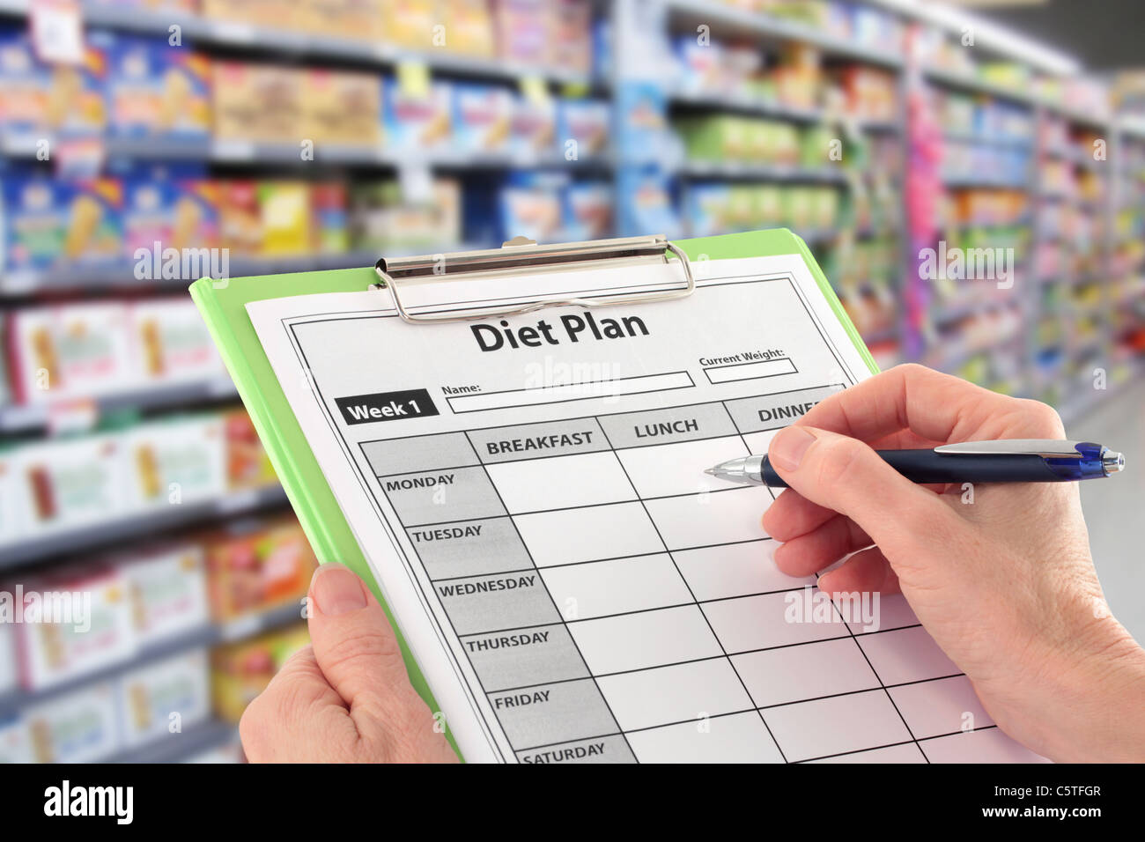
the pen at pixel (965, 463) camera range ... 47.8 cm
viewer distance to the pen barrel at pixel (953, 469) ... 47.8 cm
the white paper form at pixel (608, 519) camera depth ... 47.8 cm
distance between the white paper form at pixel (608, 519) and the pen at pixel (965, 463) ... 12.4 cm
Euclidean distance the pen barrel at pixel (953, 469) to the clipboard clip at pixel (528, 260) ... 17.8 cm
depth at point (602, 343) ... 52.1 cm
